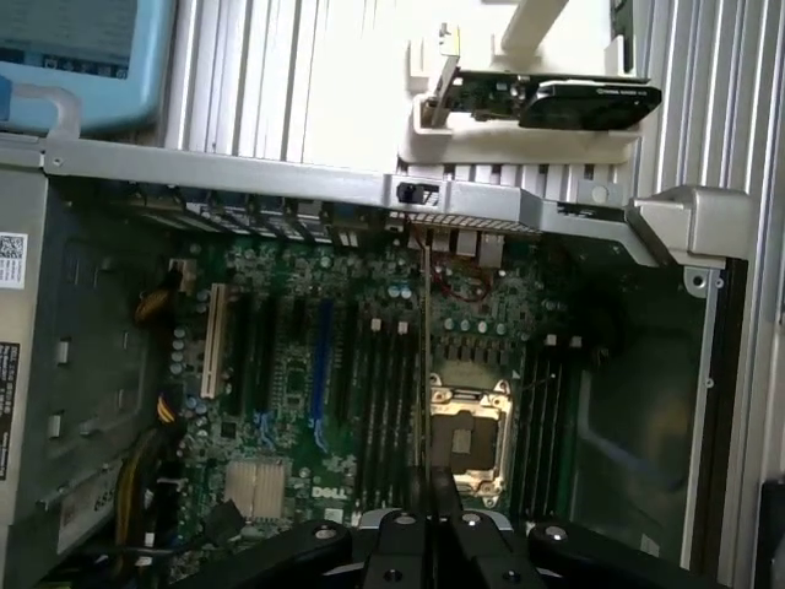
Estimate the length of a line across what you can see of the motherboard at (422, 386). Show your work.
Real span ≈ 31.1 cm
Edge pixels: (161, 391), (565, 384)
Span in pixels = √((565 - 161)² + (391 - 384)²) = 404 px
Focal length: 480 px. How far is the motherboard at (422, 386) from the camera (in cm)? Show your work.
Depth = focal length × real span / span in pixels = 480 × 31.1 / 404 = 37.0 cm
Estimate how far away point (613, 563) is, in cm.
8.9
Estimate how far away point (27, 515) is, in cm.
23.4
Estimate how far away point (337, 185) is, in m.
0.228
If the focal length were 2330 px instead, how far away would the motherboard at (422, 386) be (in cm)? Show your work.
Depth = focal length × real span / span in pixels = 2330 × 31.1 / 404 = 179.4 cm
